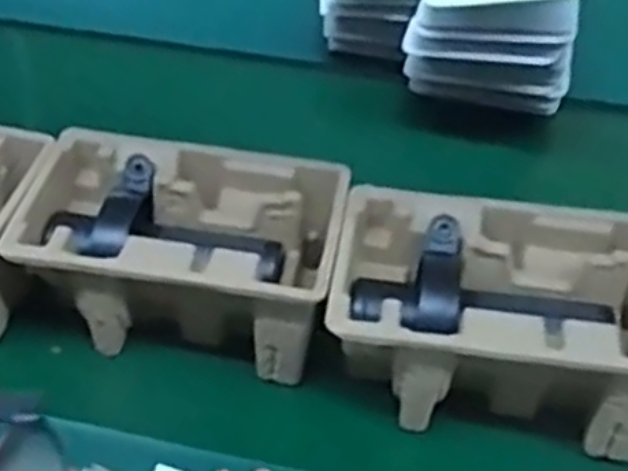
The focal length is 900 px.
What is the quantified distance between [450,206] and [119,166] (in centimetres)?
24.8

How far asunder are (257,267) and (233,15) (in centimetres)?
57.6

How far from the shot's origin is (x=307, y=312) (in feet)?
1.948

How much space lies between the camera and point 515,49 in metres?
0.880

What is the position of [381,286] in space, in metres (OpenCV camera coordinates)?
(0.045, 0.035, 0.619)

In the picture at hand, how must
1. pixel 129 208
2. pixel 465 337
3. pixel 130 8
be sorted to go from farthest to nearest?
pixel 130 8 > pixel 129 208 > pixel 465 337

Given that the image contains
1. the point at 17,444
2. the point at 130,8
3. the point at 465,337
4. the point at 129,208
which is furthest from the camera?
the point at 130,8

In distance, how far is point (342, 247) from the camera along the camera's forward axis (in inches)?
24.22

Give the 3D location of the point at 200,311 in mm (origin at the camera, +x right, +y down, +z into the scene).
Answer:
(-84, 56, 657)

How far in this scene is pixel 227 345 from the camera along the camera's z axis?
67.7 centimetres

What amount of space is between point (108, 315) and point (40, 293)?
91 mm

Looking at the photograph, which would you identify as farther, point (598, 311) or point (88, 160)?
point (88, 160)

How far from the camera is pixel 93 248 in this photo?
2.002ft

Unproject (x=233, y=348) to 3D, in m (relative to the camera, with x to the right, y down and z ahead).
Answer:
(-0.061, 0.086, 0.676)

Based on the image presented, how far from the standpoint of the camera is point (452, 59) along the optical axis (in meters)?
0.901

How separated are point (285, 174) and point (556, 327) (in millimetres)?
224

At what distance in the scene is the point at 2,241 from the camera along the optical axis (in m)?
0.594

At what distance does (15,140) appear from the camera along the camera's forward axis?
68.8 cm

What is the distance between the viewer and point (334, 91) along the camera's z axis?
1.050m

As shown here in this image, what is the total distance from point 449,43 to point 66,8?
48.6 cm

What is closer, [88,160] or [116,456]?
[116,456]

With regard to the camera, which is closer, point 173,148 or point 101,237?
point 101,237

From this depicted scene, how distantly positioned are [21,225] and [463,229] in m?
0.307
